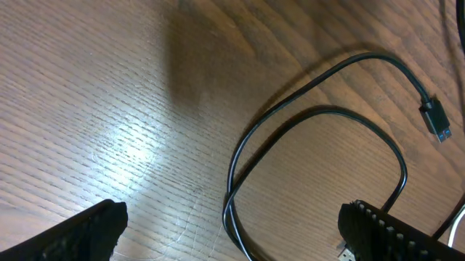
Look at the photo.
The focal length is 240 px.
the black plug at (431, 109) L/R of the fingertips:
Right.
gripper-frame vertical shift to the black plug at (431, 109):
0.002 metres up.
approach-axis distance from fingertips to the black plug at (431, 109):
0.112 metres.
